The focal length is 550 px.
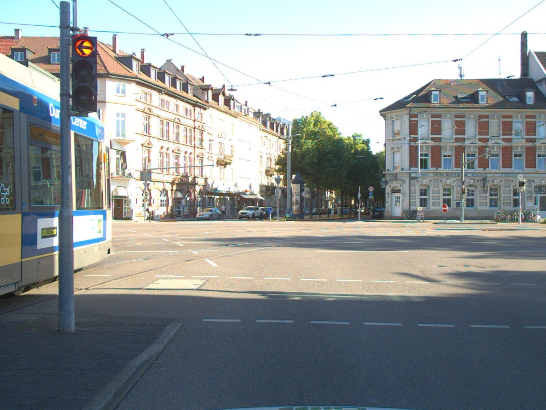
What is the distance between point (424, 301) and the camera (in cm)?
854

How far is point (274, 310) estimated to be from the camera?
301 inches

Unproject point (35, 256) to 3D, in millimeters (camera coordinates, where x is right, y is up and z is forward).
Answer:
(-3308, -686, 7825)

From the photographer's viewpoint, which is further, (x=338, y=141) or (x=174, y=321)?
(x=338, y=141)

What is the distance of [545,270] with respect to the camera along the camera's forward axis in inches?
492

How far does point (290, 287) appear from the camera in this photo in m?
9.66

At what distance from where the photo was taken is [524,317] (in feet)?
24.3

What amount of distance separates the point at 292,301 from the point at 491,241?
14.8m

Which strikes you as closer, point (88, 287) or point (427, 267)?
point (88, 287)

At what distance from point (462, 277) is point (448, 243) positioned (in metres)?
9.42

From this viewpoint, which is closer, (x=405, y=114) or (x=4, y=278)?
(x=4, y=278)

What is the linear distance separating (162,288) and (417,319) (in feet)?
14.1

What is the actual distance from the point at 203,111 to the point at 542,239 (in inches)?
2336

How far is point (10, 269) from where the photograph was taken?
7.14 metres

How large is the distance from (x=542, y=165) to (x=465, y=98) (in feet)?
35.1

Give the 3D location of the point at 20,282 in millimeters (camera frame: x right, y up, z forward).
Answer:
(-3346, -975, 7452)

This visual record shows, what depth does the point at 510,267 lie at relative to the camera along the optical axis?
13.1m

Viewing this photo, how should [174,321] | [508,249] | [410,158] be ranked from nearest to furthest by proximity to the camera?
[174,321] < [508,249] < [410,158]

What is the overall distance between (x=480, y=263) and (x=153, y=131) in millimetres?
53827

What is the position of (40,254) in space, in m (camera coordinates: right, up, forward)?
(-3.33, -0.67, 8.03)

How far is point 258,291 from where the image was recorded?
9.13 metres

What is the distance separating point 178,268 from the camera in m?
12.0

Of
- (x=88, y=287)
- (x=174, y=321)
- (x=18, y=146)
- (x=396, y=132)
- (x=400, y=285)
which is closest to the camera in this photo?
(x=174, y=321)
